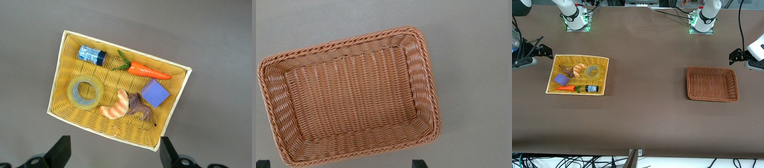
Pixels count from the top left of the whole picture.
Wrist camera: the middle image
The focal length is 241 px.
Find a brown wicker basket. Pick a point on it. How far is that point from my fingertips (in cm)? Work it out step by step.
Where the fingertips would meet: pixel (341, 165), depth ≈ 16.4 cm
Brown wicker basket: pixel (343, 45), depth ≈ 47.2 cm
Ahead = object depth − fingertip depth = 47.2 − 16.4 = 30.8 cm
Right of the fingertips ≈ -1.6 cm
Down from the fingertips ≈ -12.0 cm
Straight-line distance = √(ahead² + right² + down²) = √(30.8² + (-1.6)² + (-12.0)²) = 33.1 cm
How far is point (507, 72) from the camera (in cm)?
53.2
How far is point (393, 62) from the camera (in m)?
0.530
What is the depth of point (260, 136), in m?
0.566
